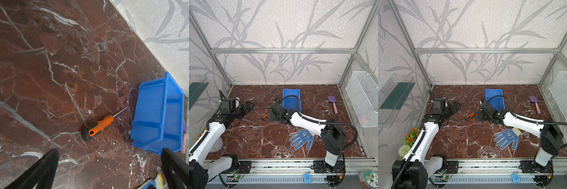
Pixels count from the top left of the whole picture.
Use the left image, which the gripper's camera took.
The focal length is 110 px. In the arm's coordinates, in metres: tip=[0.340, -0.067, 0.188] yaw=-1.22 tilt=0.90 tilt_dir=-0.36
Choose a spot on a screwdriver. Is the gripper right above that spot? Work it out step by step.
Screwdriver: pixel (98, 127)
Going straight down, the gripper lands at: (56, 130)
Error right in the image ≈ 0.089 m
Error up in the image ≈ 0.001 m
Image right, in the arm's axes = (cos(yaw), sin(yaw)) = (cos(-1.22), sin(-1.22)) = (0.344, -0.939)
Image up, in the arm's axes = (-sin(yaw), cos(yaw)) = (0.939, 0.344)
Move = error right · image right + error up · image up = 0.089 · (0.344, -0.939) + 0.001 · (0.939, 0.344) = (0.032, -0.083) m
Target = tip + move = (0.340, -0.067) + (0.032, -0.083) = (0.372, -0.150) m
Distance to move = √(0.032² + (-0.083)²) = 0.089 m
Lined up (within 0.02 m)? 0.089 ≥ 0.02, so no
